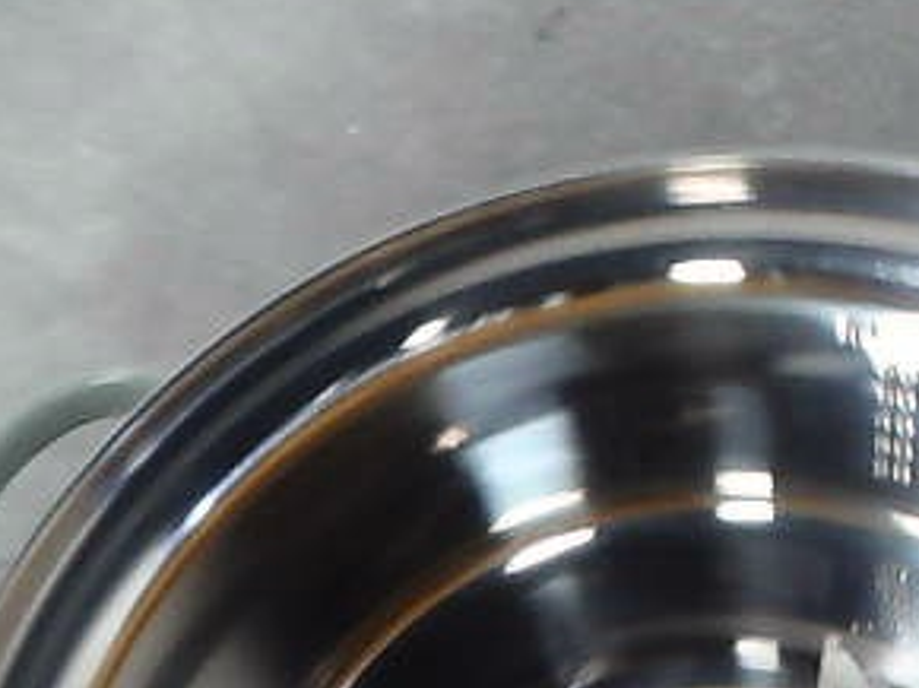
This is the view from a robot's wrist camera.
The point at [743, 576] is 0.05 m above the counter.
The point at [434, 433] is 0.10 m above the counter.
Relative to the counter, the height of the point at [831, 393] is 0.10 m.
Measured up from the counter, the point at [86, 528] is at 0.13 m.
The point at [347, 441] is 0.11 m above the counter.
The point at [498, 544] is 0.06 m above the counter.
